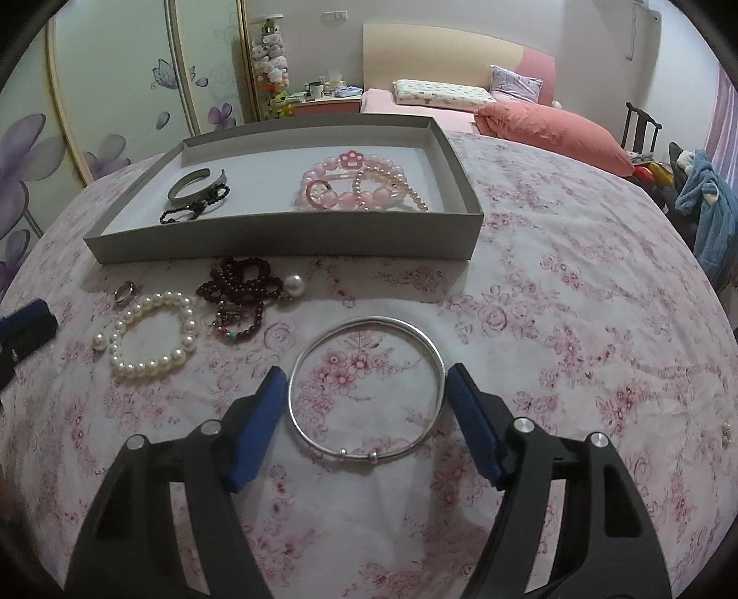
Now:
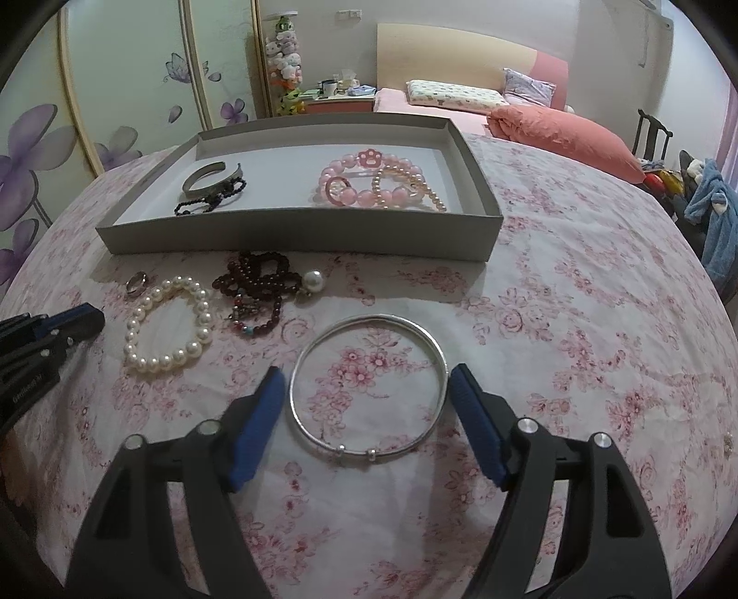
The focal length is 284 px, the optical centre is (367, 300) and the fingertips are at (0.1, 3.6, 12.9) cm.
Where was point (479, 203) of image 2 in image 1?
[460, 201]
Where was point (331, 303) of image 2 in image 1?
[312, 306]
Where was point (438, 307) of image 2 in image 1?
[420, 306]
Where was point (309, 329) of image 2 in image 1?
[291, 333]
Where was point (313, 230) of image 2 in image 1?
[295, 234]
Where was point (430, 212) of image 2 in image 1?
[411, 212]
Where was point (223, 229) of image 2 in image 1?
[208, 236]
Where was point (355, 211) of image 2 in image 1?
[336, 214]
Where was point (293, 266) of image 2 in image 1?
[274, 271]
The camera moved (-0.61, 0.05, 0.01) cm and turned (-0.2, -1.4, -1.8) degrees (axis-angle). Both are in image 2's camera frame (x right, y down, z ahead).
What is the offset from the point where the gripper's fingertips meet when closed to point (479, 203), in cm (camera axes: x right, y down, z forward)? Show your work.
In image 1: (460, 201)
Lens distortion: too large to triangulate
Estimated depth ≈ 17.7 cm
Right of the camera ≈ 7.7 cm
Down from the camera ≈ -6.7 cm
From the fingertips = (right, down, depth) - fingertips = (7.7, -6.7, 17.7) - (0.1, 3.6, 12.9) = (7.6, -10.3, 4.8) cm
Is that point where the fingertips would close? no
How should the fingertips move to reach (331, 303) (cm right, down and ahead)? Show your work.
In image 1: (312, 306)
Lens distortion: small
Without the rotation = (312, 306) rotated by (0.2, 1.4, 1.8) degrees = (319, 303)
Shift in x = 319 - 331 = -12 px
Pixels from centre = 319 - 367 = -48 px
Depth = (focal length * move right - pixels from centre * move ahead) / shift = (284 * (-0.61) - (-48) * 0.01) / (-12) = (-173.24 - (-0.48)) / (-12) = -172.76 / (-12) = 14.4 cm
Right of the camera = (x - centre x) * depth / focal length = (331 - 367) * 14.4 / 284 = -1.8 cm
Down from the camera = (y - centre y) * depth / focal length = (303 - 300) * 14.4 / 284 = 0.2 cm
From the fingertips = (right, down, depth) - fingertips = (-1.8, 0.2, 14.4) - (0.1, 3.6, 12.9) = (-1.9, -3.4, 1.5) cm
Is that point where the fingertips would close? no
